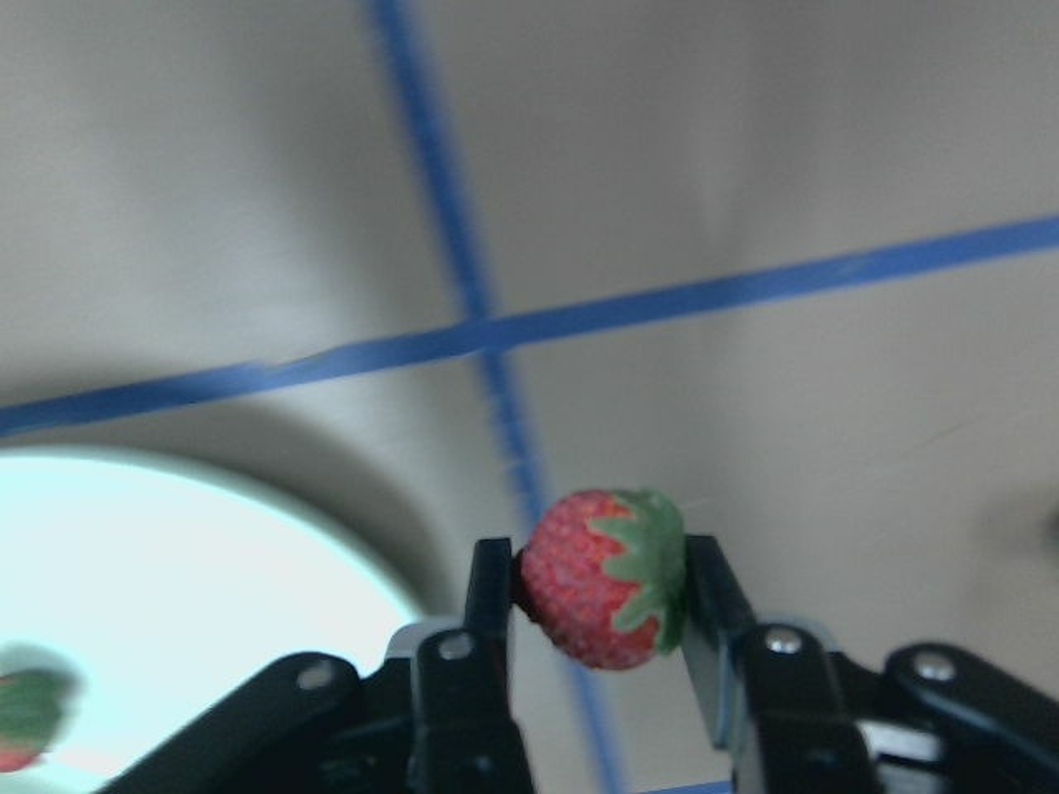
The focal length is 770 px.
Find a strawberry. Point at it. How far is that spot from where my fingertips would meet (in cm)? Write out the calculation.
Where the fingertips would meet: pixel (598, 582), depth ≈ 15.9 cm
Strawberry: pixel (601, 563), depth ≈ 12.9 cm
Ahead = object depth - fingertip depth = 12.9 - 15.9 = -3.0 cm
Right of the fingertips ≈ -0.2 cm
Down from the fingertips ≈ -1.1 cm
Straight-line distance = √(ahead² + right² + down²) = √((-3.0)² + (-0.2)² + (-1.1)²) = 3.2 cm
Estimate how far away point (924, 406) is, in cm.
22.9
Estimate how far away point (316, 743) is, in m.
0.097
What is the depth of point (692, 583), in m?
0.137
